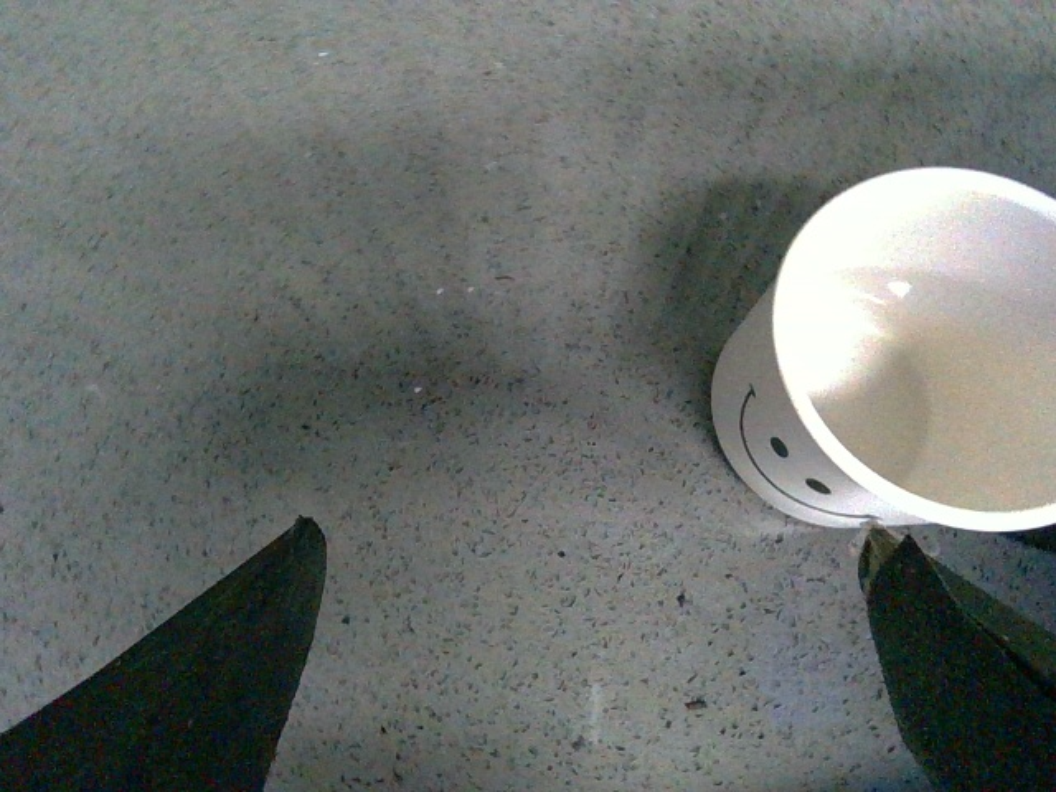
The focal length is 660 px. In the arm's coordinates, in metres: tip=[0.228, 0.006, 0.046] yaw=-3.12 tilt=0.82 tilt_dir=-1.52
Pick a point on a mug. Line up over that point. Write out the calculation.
Mug: at (900, 353)
Going straight down, the gripper lands at: (559, 579)
Gap right in the picture ≈ 0.127 m
Gap up in the picture ≈ 0.082 m
Picture right, in the arm's axes = (cos(yaw), sin(yaw)) = (cos(-3.12), sin(-3.12)) = (-1.000, -0.022)
Picture up, in the arm's axes = (-sin(yaw), cos(yaw)) = (0.022, -1.000)
Move = gap right * picture right + gap up * picture up = 0.127 * (-1.000, -0.022) + 0.082 * (0.022, -1.000) = (-0.125, -0.085) m
Target = tip + move = (0.228, 0.006) + (-0.125, -0.085) = (0.103, -0.079) m
Length of the move = sqrt((-0.125)^2 + (-0.085)^2) = 0.151 m
Lined up before moving (within 0.02 m)? 0.151 >= 0.02, so no
